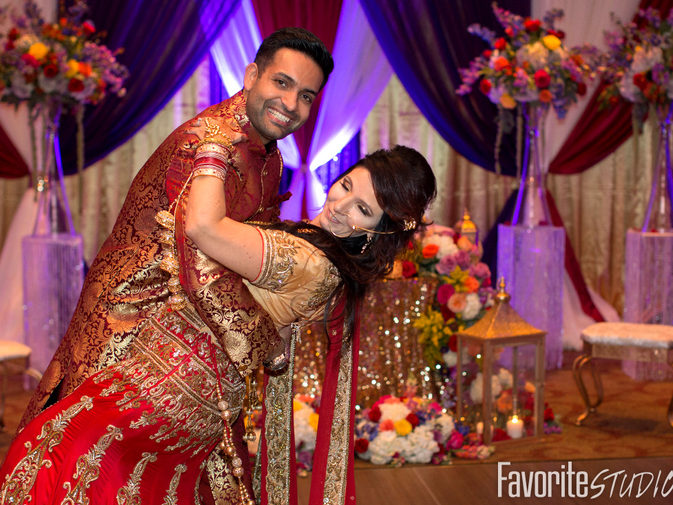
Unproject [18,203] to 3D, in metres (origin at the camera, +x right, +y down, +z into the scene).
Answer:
(-2.62, -0.40, 6.59)

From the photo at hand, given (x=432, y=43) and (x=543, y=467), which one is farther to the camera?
(x=432, y=43)

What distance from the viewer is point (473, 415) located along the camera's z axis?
4.35 metres

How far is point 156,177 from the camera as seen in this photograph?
2.08 m

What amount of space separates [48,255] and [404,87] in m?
3.19

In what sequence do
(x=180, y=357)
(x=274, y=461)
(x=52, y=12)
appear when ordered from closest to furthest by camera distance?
(x=180, y=357), (x=274, y=461), (x=52, y=12)

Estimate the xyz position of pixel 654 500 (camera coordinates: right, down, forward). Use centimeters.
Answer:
(136, 106, 353)

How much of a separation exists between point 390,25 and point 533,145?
1.59 m

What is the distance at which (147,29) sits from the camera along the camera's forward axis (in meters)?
6.32

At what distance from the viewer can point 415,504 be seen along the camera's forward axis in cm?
348

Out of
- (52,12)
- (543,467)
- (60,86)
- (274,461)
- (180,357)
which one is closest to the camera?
(180,357)

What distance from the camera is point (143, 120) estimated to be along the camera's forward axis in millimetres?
6377

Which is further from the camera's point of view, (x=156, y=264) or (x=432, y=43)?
(x=432, y=43)

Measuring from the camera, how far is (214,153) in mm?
1912

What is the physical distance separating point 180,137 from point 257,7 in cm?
466

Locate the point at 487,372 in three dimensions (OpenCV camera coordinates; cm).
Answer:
(75, 60, 407)

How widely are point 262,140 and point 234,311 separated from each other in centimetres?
51

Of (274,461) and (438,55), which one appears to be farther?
(438,55)

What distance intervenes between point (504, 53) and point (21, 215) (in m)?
3.92

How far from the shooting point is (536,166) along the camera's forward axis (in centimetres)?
593

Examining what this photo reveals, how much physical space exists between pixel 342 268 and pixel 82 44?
12.4 ft

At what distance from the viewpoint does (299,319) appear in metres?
2.16

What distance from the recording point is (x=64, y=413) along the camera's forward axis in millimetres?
1916
